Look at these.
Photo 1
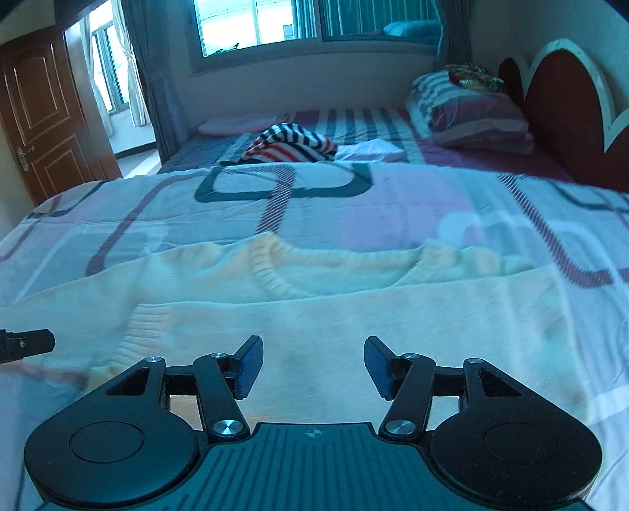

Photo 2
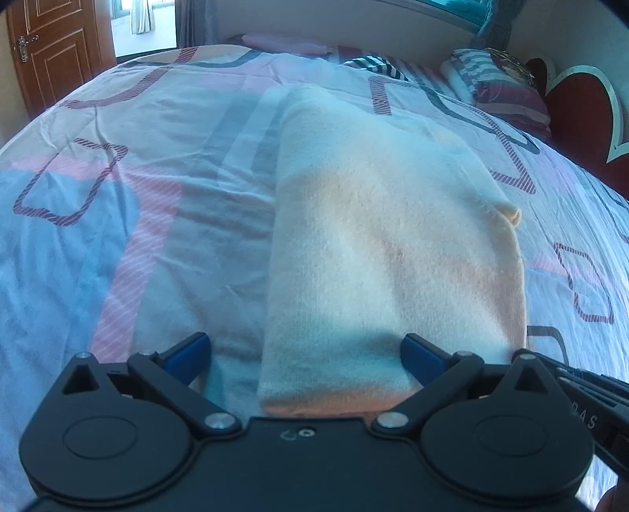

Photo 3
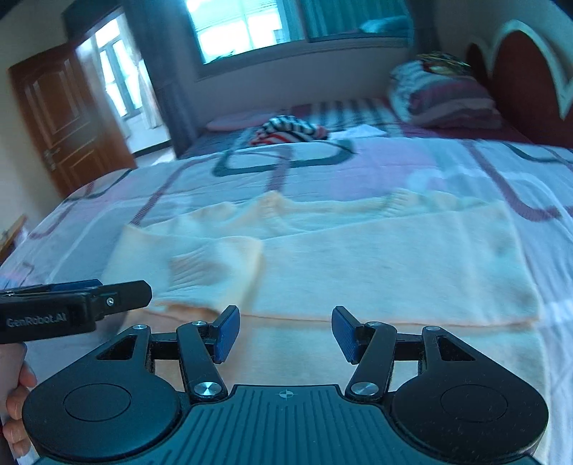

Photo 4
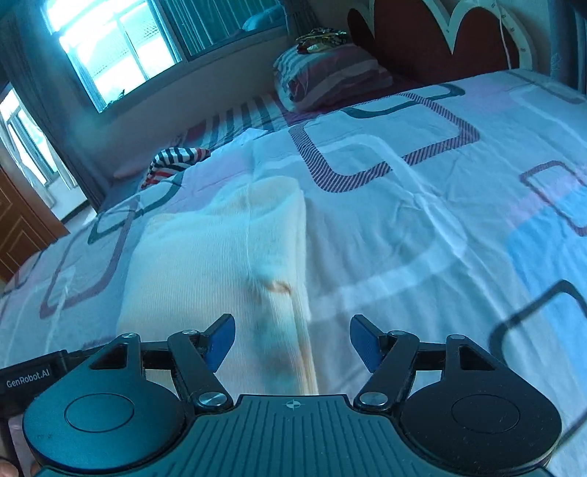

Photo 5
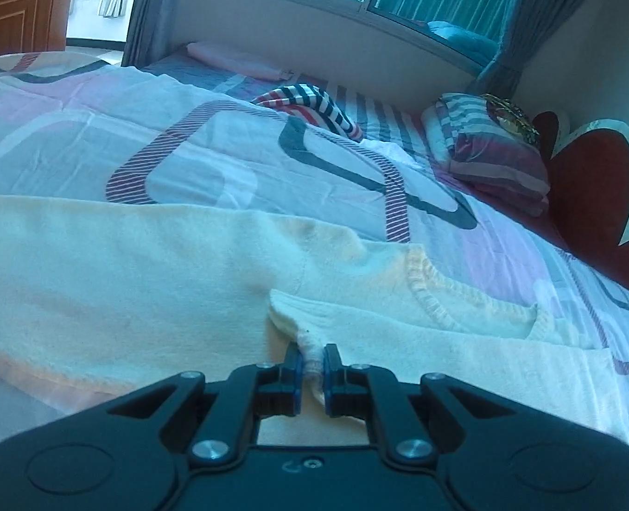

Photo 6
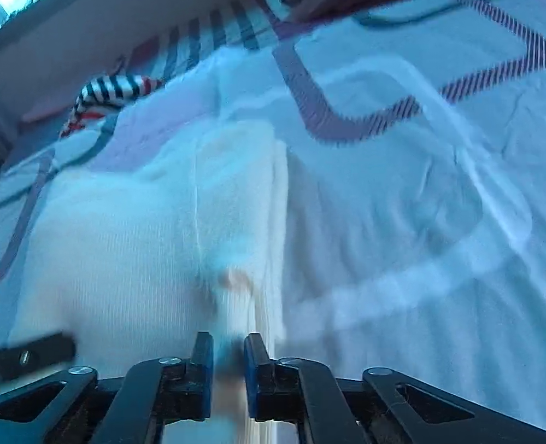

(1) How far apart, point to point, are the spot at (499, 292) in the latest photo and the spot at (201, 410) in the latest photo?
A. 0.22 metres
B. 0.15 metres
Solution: B
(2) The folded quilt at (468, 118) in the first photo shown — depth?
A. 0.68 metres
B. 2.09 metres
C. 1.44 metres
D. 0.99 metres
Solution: D
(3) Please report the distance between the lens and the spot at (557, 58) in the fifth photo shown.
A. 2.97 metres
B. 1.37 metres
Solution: B
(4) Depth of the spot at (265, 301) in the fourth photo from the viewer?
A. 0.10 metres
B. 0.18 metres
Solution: B
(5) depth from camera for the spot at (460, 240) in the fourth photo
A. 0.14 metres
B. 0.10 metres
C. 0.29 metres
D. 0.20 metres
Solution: D
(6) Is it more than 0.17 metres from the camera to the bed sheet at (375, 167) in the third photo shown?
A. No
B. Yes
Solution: B
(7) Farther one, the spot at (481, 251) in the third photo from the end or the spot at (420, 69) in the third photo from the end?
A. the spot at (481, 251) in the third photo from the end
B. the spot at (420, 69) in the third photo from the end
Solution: B
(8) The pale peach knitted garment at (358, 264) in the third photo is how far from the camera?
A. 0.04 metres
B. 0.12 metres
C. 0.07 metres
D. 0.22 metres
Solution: D
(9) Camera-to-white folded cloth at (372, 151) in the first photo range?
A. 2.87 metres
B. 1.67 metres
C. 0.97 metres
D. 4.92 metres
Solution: C
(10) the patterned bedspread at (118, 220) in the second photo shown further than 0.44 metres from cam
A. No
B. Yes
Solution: A
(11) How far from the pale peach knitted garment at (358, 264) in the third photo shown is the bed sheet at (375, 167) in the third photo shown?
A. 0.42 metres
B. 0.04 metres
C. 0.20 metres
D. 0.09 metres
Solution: C
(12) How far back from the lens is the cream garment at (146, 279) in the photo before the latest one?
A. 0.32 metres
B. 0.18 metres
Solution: B
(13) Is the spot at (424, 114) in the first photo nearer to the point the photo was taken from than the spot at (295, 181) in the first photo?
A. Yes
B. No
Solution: B
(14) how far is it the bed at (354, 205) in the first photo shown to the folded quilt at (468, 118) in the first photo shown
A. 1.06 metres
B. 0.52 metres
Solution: A
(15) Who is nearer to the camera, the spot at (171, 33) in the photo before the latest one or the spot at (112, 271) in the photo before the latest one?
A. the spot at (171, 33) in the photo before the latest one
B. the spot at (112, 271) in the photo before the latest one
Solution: B
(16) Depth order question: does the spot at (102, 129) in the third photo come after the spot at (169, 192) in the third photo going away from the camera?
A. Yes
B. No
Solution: A
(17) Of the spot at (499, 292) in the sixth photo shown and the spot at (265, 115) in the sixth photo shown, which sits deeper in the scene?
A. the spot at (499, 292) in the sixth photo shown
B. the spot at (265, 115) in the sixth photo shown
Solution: B
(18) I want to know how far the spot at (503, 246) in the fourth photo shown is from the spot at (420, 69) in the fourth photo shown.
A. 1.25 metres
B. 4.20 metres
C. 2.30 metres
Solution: A
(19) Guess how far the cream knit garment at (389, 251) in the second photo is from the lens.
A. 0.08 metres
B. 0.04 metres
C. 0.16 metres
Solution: C
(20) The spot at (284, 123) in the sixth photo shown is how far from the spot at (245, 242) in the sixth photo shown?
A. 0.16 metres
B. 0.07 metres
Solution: A
